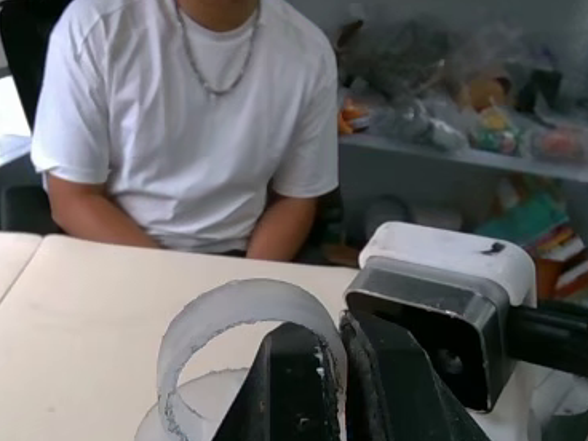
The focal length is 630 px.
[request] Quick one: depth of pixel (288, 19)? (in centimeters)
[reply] 102.5cm
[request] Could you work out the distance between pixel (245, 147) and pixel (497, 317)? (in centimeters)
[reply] 86.9cm
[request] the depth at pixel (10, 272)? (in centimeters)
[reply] 57.1cm
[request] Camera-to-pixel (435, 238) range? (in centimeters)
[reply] 18.1cm
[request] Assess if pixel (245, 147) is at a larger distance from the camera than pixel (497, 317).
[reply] yes
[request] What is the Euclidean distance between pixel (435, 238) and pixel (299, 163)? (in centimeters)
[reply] 90.4cm
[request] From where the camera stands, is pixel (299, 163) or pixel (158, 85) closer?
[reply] pixel (158, 85)
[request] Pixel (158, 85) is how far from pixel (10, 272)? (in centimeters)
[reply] 44.2cm
